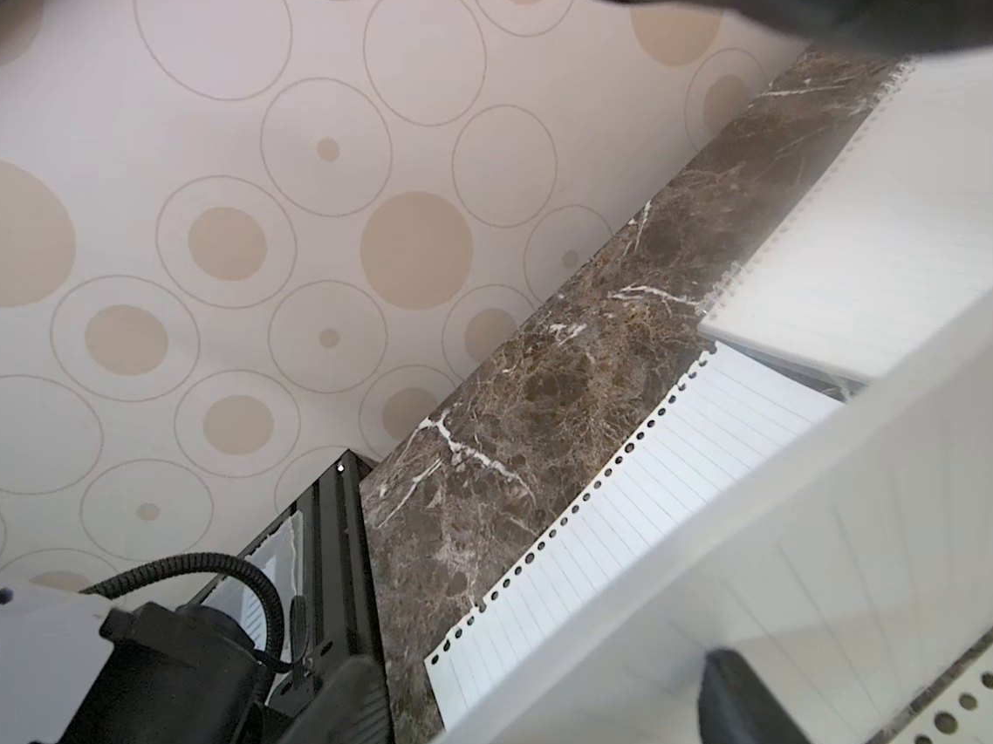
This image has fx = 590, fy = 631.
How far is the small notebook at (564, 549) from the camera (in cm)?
32.8
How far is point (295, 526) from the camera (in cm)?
54.2
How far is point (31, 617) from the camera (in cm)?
22.4
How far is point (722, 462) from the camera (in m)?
0.307
